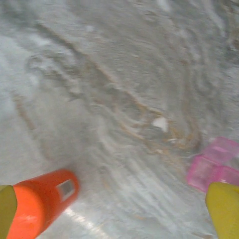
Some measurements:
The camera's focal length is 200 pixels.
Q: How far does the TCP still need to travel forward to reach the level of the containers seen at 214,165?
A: 12.2 cm from the fingertips.
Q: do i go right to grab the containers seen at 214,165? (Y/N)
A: Y
